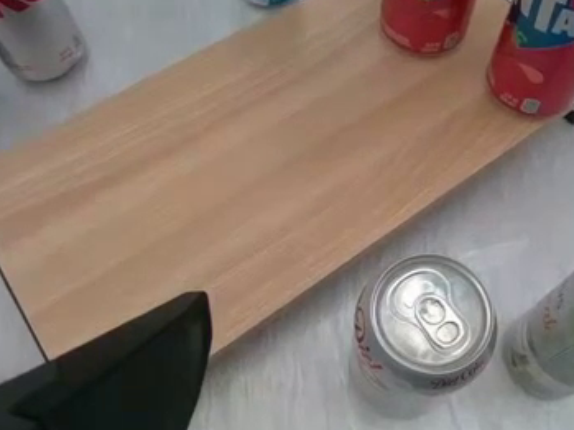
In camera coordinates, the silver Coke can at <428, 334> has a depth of 220 millimetres.
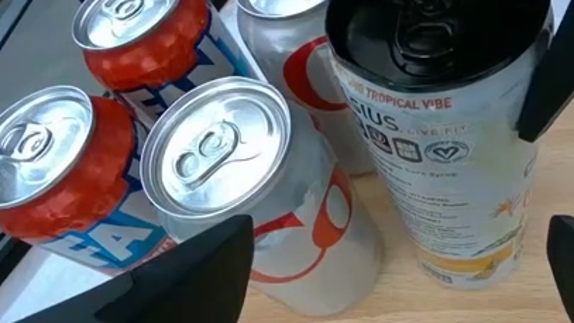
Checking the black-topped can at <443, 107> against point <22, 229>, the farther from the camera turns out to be point <22, 229>.
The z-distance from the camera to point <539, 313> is 194 millimetres.
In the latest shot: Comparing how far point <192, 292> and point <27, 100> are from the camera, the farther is point <27, 100>.
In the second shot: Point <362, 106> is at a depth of 114 millimetres.
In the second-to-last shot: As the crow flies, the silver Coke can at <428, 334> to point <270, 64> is 240 millimetres.
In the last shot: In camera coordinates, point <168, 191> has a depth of 154 millimetres.
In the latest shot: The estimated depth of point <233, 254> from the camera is 95 millimetres.
